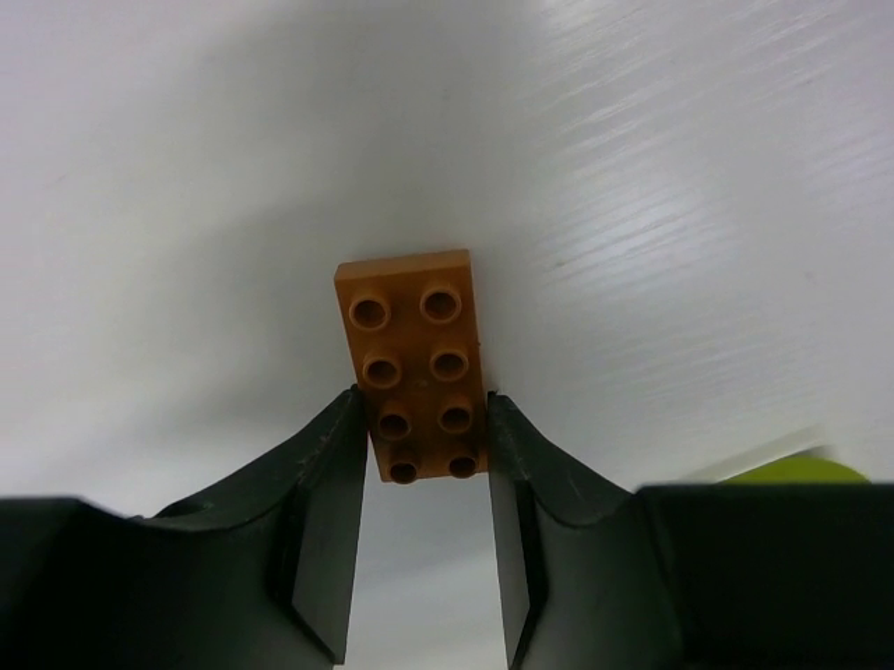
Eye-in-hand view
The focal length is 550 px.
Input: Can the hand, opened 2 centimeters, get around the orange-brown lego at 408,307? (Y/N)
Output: N
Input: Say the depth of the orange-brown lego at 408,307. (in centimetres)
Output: 12.7 centimeters, roughly.
